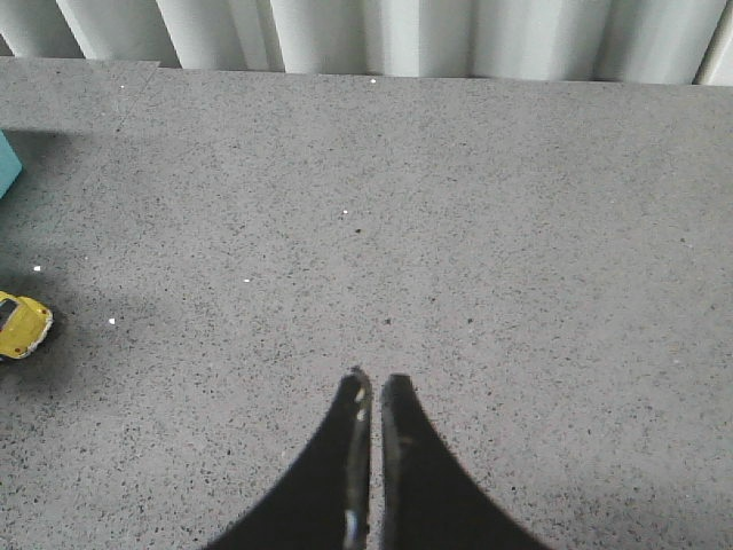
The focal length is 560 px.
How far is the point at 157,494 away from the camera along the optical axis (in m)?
0.35

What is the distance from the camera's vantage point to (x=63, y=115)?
1.989ft

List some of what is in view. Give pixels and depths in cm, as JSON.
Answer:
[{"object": "beetle", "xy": [21, 323], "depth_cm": 41.5}]

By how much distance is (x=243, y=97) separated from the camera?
603 millimetres

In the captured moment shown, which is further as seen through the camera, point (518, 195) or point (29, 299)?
point (518, 195)

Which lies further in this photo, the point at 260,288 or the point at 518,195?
the point at 518,195

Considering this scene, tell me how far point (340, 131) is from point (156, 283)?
229 millimetres

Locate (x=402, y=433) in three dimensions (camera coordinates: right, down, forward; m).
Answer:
(0.005, 0.027, 0.088)

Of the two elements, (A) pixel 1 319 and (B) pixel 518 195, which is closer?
(A) pixel 1 319

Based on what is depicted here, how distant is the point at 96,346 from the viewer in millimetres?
423

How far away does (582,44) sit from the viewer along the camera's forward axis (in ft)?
1.83

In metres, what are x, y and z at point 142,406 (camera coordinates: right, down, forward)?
(-0.158, 0.099, 0.391)

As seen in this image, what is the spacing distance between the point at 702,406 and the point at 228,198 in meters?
0.40

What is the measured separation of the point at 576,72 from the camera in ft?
1.92

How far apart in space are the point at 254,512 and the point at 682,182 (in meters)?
0.50

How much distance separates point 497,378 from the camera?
383mm

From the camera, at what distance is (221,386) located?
1.298 ft

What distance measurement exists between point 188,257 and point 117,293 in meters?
0.06
